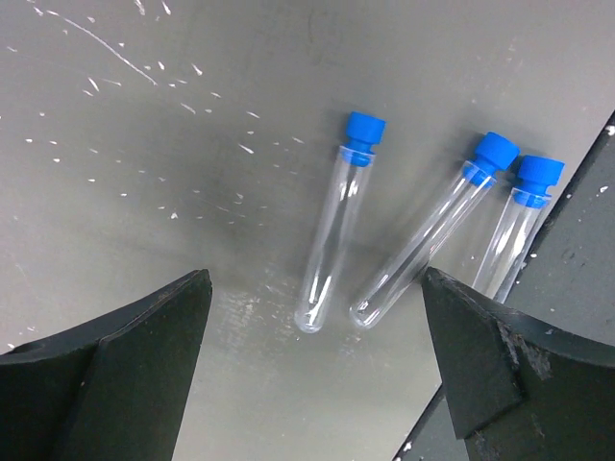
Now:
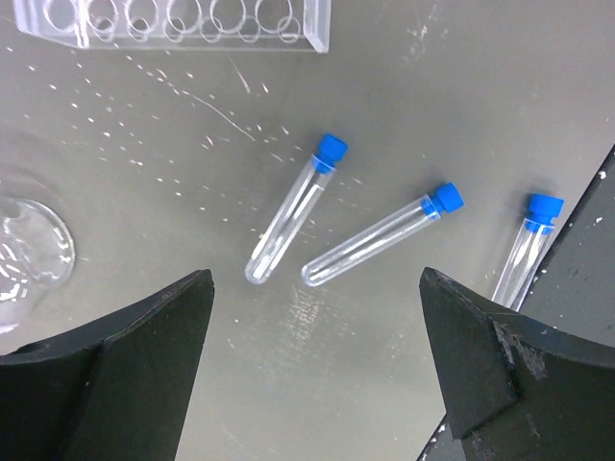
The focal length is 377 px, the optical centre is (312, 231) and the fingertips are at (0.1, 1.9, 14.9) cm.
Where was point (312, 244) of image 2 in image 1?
[241, 226]
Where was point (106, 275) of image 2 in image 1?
out of view
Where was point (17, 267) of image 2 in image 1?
out of view
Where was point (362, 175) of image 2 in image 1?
[303, 131]
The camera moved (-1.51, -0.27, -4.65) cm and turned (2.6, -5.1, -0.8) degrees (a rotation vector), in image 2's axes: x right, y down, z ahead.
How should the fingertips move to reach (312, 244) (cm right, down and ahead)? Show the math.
Same point in image 1: (241, 226)
Lens distortion: small
With the camera's turn undone = (241, 226) rotated by (-2.6, 5.1, 0.8) degrees = (275, 242)
Shift in x = 275 - 312 = -37 px
Pixels from centre = 275 - 312 = -37 px
Depth = (focal length * move right - pixels from centre * move ahead) / shift = (377 * (-1.51) - (-37) * (-4.65)) / (-37) = (-569.27 - 172.05) / (-37) = -741.32 / (-37) = 20.0 cm
Right of the camera = (x - centre x) * depth / focal length = (312 - 312) * 20.0 / 377 = 0.0 cm
Down from the camera = (y - centre y) * depth / focal length = (244 - 231) * 20.0 / 377 = 0.7 cm
From the fingertips = (right, down, depth) - fingertips = (0.0, 0.7, 20.0) - (0.1, 1.9, 14.9) = (-0.1, -1.2, 5.1) cm
Between the fingers? no
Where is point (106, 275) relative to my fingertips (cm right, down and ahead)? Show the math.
Same point in image 1: out of view, so can't triangulate
Depth by eye ≈ 22.9 cm
Right of the camera ≈ -12.7 cm
Down from the camera ≈ 2.7 cm
From the fingertips = (right, down, depth) - fingertips = (-12.7, 2.7, 22.9) - (0.1, 1.9, 14.9) = (-12.8, 0.8, 8.0) cm
Between the fingers? no
